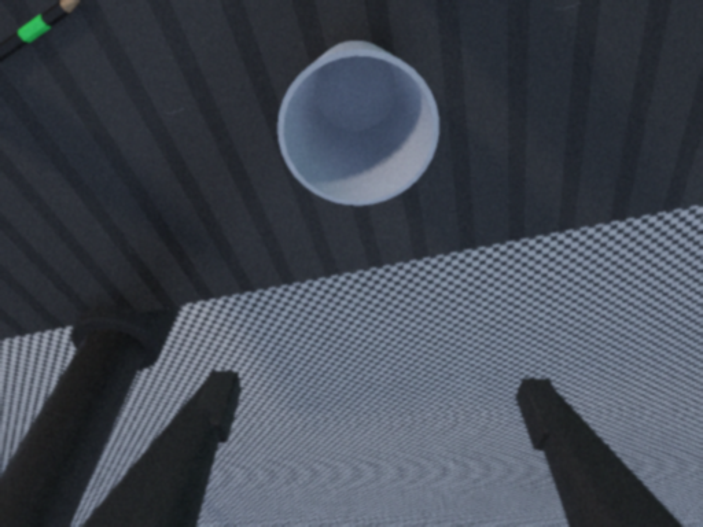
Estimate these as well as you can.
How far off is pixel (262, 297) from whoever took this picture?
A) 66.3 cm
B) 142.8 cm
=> B
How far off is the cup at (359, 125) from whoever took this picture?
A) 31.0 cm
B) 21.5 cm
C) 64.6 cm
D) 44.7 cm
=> A
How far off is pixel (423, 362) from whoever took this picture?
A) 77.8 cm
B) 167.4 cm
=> B
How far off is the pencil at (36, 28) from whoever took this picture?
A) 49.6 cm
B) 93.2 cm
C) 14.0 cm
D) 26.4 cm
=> D
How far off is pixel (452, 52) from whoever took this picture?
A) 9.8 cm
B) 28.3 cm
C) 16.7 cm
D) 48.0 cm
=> B
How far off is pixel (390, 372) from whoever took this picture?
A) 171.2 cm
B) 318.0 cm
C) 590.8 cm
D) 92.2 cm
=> A
